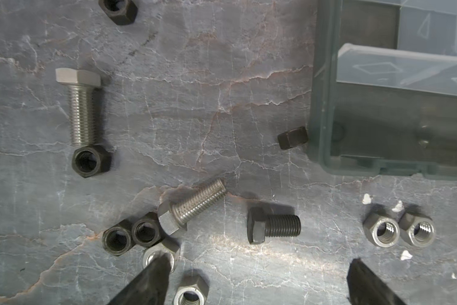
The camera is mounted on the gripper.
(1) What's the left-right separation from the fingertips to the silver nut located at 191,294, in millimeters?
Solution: Left by 53 millimeters
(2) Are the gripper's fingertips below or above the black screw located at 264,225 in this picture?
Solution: Below
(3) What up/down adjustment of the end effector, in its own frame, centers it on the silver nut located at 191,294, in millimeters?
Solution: Down by 85 millimeters
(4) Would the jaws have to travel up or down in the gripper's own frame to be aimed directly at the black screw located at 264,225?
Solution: Down
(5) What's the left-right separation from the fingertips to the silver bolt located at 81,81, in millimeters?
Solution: Left by 118 millimeters
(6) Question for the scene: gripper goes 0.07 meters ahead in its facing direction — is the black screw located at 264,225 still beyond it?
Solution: No
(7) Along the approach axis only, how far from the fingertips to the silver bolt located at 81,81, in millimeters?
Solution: About 83 millimeters
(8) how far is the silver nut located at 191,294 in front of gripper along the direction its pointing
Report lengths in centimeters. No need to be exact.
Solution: About 4 centimeters
